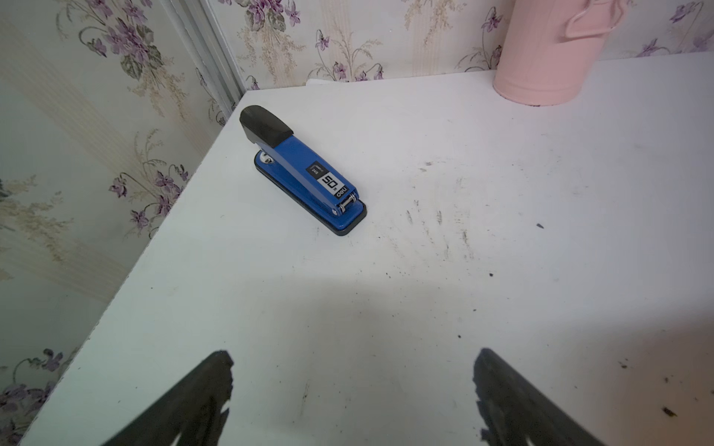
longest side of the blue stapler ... 15 cm.
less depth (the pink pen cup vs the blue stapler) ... The blue stapler.
